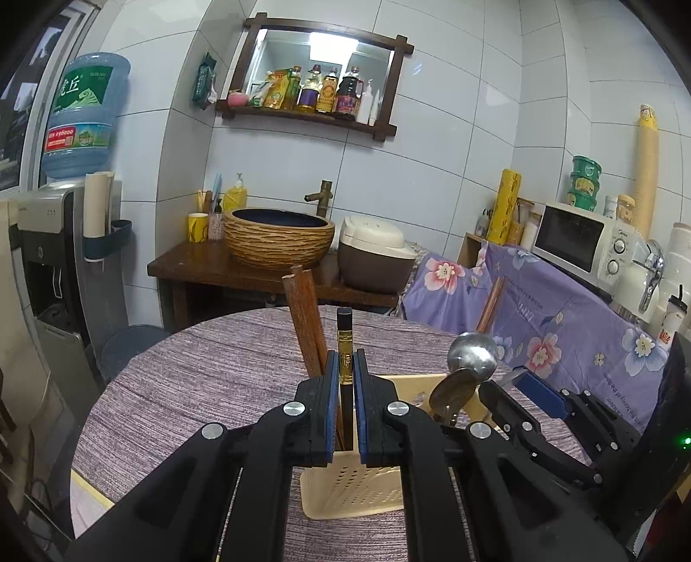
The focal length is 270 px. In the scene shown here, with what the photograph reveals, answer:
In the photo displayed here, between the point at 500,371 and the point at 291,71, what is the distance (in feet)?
3.967

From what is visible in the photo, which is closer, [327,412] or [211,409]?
[327,412]

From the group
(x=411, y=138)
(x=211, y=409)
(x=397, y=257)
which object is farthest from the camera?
(x=411, y=138)

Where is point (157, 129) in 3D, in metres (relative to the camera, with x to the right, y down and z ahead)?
(-0.567, -0.485, 0.532)

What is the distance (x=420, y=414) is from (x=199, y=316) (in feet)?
3.093

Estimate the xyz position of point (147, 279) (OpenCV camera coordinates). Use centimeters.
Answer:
(-67.3, -3.7, 71.1)

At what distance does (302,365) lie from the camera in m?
0.416

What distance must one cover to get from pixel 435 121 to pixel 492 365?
1206mm

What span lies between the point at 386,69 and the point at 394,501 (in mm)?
1383

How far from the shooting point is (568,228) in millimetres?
709

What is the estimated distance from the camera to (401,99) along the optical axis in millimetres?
944

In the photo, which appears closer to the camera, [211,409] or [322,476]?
[322,476]

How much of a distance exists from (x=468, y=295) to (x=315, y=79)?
3.297 ft

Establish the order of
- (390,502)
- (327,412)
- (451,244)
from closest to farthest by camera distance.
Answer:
(327,412) → (390,502) → (451,244)

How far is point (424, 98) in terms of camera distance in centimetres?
94.7

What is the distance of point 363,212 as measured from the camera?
1.142 meters

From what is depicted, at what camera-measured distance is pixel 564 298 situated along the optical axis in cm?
63.6

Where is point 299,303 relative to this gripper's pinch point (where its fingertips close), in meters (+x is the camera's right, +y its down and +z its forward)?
(-0.027, -0.027, 0.020)

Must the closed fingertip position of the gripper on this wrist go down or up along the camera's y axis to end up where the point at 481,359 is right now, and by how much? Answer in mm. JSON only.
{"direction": "down", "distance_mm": 23}

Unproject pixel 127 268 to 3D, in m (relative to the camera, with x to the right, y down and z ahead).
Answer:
(-0.754, -0.075, 0.681)

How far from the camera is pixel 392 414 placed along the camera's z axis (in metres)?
0.075

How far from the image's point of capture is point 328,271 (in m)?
0.857

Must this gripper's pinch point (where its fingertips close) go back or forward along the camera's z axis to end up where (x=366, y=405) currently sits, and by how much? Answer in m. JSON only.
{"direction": "back", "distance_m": 0.048}

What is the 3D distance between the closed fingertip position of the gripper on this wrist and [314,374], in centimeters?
4.3

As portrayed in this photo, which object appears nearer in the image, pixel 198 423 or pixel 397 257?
pixel 198 423

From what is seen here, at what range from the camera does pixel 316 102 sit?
2.785 ft

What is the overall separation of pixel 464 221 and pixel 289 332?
1.102m
